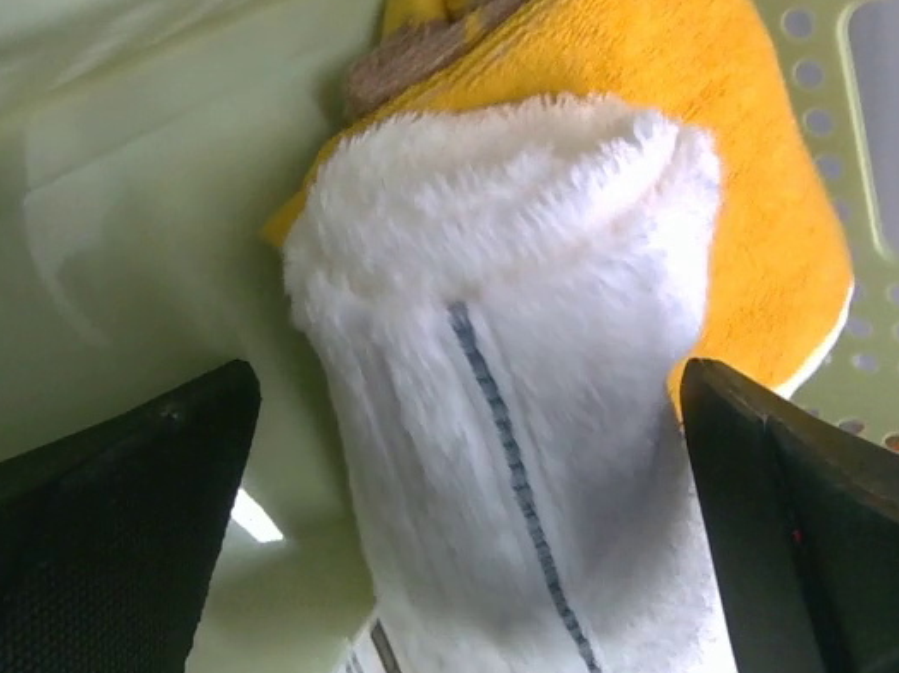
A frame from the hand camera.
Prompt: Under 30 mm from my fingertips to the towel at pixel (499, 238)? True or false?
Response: false

